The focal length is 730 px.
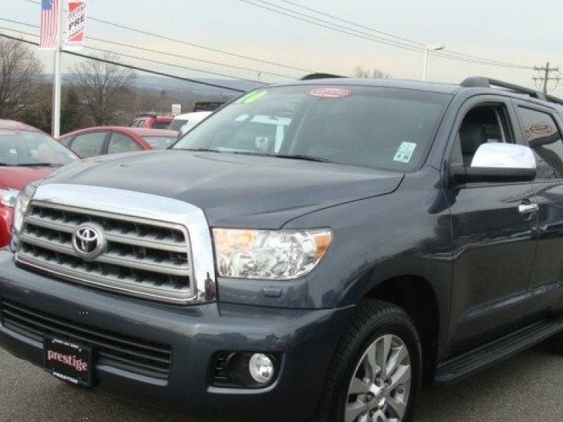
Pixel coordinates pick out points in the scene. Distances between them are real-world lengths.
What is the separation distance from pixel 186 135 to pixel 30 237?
4.95 feet

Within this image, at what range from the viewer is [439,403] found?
4262mm

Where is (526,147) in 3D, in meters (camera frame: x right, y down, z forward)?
(1.30, -0.34, 3.83)

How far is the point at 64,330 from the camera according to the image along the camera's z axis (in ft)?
10.2

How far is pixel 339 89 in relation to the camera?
437 centimetres

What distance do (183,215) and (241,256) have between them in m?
0.28

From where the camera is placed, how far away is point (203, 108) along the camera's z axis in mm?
21811

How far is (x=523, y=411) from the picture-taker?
4.19 m

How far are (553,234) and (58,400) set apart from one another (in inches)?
124

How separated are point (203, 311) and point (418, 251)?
1.08 metres

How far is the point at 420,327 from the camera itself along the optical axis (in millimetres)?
3624

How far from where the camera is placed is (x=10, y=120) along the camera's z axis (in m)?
9.14

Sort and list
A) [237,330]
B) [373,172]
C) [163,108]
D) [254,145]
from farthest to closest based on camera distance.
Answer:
[163,108]
[254,145]
[373,172]
[237,330]

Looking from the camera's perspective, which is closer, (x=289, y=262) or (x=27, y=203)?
(x=289, y=262)

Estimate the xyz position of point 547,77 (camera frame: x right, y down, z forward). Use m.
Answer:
(29.24, -14.66, 79.59)

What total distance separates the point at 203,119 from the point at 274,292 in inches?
93.5

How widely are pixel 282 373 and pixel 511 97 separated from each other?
2689 mm

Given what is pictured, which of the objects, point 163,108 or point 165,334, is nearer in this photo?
point 165,334

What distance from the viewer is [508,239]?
4033 millimetres

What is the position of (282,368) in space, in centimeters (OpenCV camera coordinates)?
(1, 60, 273)

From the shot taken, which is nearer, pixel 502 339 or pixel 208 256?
pixel 208 256

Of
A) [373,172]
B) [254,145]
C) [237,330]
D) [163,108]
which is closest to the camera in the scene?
[237,330]

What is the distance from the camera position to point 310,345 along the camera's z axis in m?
2.77
